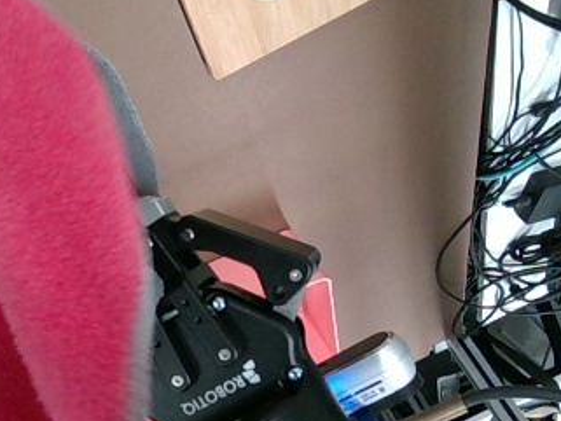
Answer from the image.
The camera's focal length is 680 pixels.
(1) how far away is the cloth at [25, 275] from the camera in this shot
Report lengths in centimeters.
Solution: The cloth at [25, 275] lies at roughly 16.9 cm from the camera.
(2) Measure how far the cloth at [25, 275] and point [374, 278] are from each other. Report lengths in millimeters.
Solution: The direct distance between the cloth at [25, 275] and point [374, 278] works out to 991 mm.
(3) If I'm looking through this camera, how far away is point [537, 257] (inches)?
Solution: Point [537, 257] lies at roughly 55.2 in from the camera.
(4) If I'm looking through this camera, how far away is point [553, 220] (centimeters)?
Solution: Point [553, 220] lies at roughly 135.7 cm from the camera.
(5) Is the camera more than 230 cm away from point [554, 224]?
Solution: No.
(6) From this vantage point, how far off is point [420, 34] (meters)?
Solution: Point [420, 34] has a depth from the camera of 0.794 m.
